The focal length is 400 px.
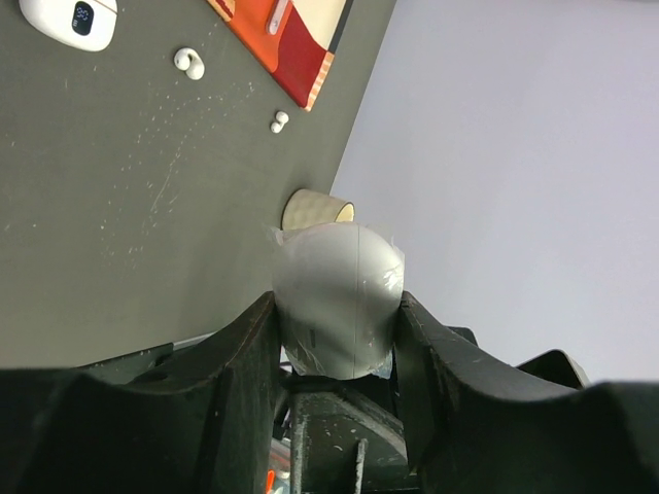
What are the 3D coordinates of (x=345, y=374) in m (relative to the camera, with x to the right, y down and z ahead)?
(0.004, 0.042, 0.133)

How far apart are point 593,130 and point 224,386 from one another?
78.9 centimetres

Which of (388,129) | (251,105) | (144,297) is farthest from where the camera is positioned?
(388,129)

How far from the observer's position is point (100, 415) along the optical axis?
43 mm

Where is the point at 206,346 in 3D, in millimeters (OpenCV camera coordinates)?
(-30, 23, 93)

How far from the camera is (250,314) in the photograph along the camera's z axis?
0.118 m

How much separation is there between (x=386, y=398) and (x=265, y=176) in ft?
1.309

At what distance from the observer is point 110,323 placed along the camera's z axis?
0.381 meters

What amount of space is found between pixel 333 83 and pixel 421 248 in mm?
335

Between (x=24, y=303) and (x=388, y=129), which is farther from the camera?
(x=388, y=129)

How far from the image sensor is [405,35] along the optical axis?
784mm

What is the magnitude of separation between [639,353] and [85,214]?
0.796 m

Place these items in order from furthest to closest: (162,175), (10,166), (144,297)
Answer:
(144,297) > (162,175) > (10,166)

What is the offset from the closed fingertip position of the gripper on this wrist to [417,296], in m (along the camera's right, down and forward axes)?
(0.155, 0.074, 0.610)

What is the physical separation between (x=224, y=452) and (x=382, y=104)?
0.793 meters

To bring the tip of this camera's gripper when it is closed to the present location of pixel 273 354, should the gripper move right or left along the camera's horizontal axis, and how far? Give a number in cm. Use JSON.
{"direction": "left", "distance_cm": 2.1}

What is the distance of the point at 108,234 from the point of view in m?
0.344

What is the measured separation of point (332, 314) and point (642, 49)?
81.4 centimetres

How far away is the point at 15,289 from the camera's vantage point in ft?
0.947

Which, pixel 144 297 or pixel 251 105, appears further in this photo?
pixel 251 105

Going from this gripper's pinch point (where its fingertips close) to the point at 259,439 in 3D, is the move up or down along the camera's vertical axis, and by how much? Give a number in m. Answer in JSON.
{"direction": "down", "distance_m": 0.033}

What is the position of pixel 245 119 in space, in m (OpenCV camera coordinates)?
(-0.102, -0.146, 0.457)

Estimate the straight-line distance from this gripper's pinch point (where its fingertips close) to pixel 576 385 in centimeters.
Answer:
13.6

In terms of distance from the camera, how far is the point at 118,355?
1.333 ft

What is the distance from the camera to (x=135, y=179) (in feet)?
1.146

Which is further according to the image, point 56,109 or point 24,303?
point 24,303

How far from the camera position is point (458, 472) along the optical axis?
6.9cm
